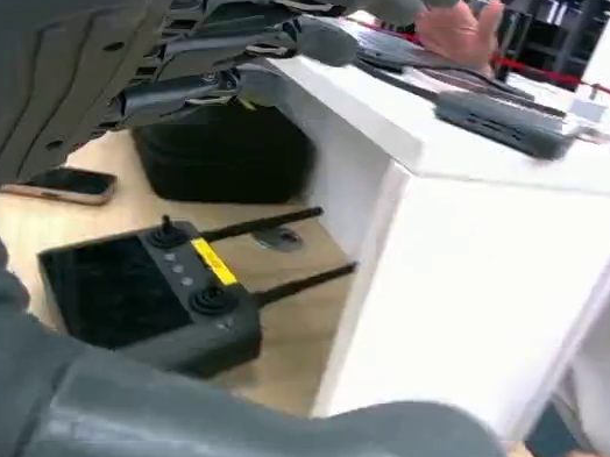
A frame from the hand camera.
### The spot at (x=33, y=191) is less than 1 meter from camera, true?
Yes.

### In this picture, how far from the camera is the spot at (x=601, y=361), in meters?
Roughly 0.598 meters.

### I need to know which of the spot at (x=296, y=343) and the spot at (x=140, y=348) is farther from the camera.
The spot at (x=296, y=343).

